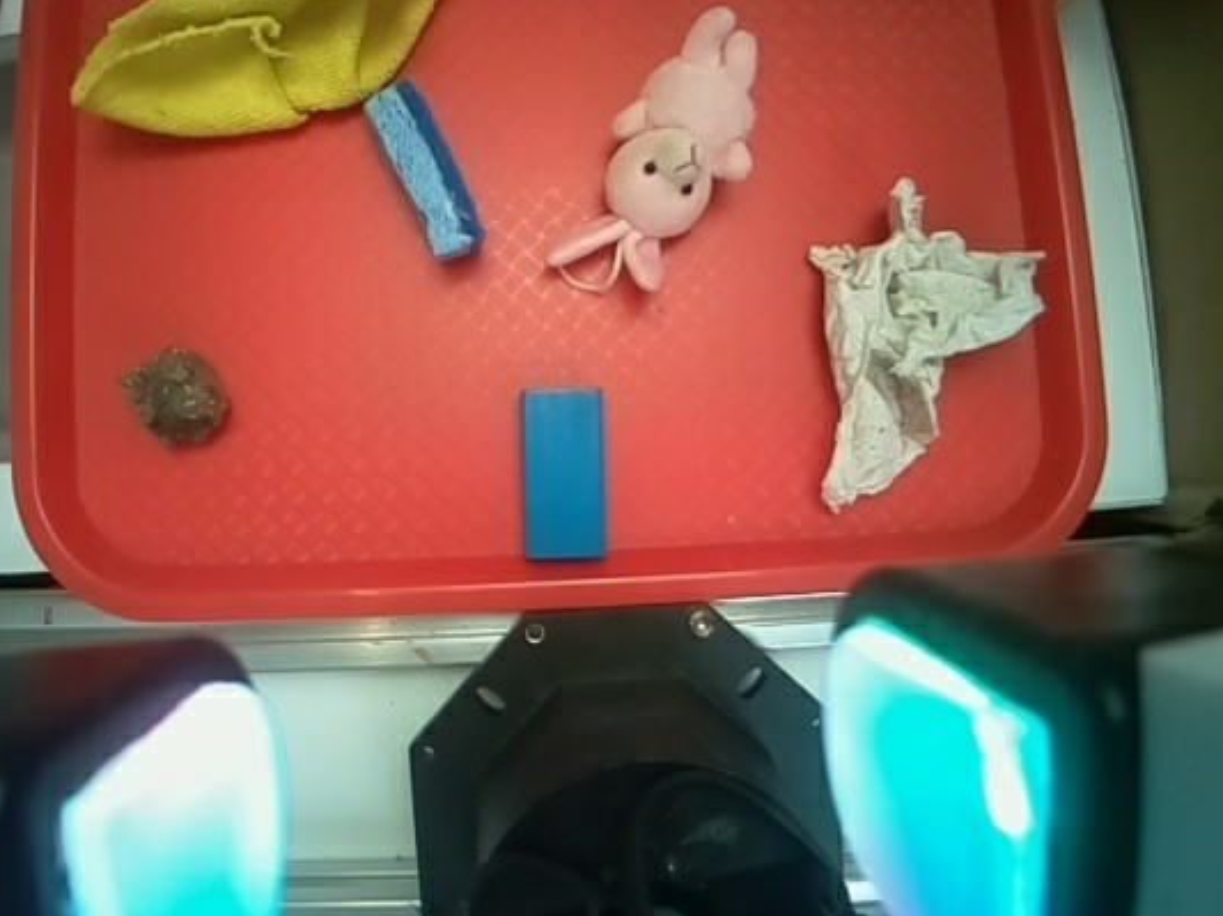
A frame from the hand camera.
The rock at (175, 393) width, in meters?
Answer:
0.033 m
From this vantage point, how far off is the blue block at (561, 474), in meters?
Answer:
0.268 m
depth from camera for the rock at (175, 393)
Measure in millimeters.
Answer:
272 mm
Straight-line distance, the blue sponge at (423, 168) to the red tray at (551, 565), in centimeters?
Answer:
14.8 cm
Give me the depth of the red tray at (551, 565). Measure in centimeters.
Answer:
27.2 cm
